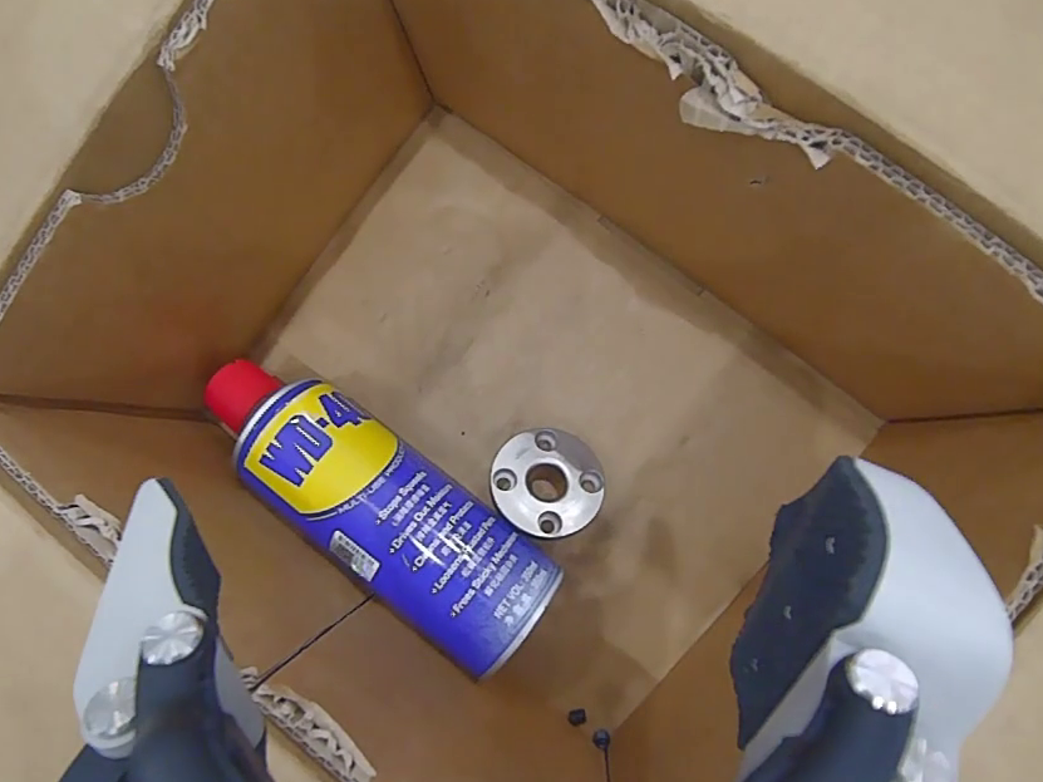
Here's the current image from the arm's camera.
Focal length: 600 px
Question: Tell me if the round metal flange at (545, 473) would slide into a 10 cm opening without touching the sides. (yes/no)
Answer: yes

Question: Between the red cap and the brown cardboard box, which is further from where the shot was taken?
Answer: the red cap

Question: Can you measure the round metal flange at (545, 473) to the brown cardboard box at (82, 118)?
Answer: 22.5 cm

